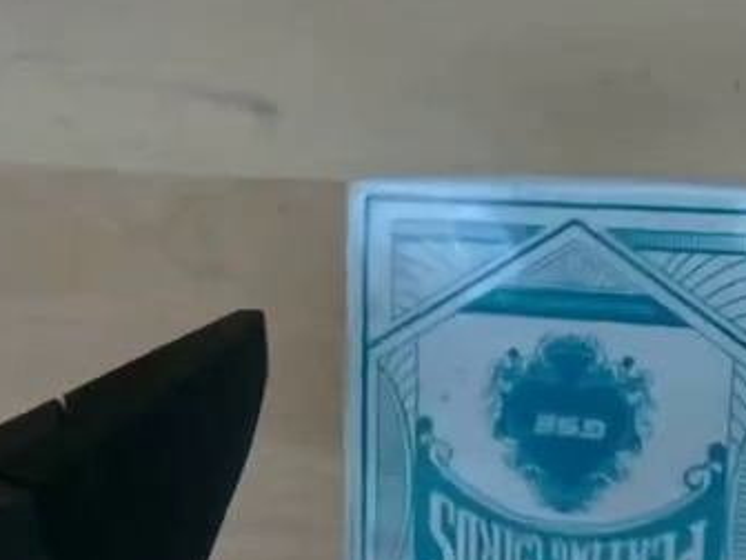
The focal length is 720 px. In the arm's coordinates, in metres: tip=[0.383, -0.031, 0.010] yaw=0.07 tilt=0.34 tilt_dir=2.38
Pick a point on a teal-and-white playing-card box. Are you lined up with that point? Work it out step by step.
Teal-and-white playing-card box: pixel (585, 398)
Going straight down, the gripper lands at: (527, 335)
Gap right in the picture ≈ 0.010 m
Gap up in the picture ≈ -0.004 m
Picture right, in the arm's axes = (cos(yaw), sin(yaw)) = (cos(0.07), sin(0.07)) = (0.998, 0.070)
Picture up, in the arm's axes = (-sin(yaw), cos(yaw)) = (-0.070, 0.998)
Move = gap right × picture right + gap up × picture up = 0.010 × (0.998, 0.070) + (-0.004) × (-0.070, 0.998) = (0.010, -0.003) m
Target = tip + move = (0.383, -0.031) + (0.010, -0.003) = (0.393, -0.034) m
Length of the move = √(0.010² + (-0.003)²) = 0.010 m
Lined up (within 0.02 m)? 0.010 < 0.02, so yes
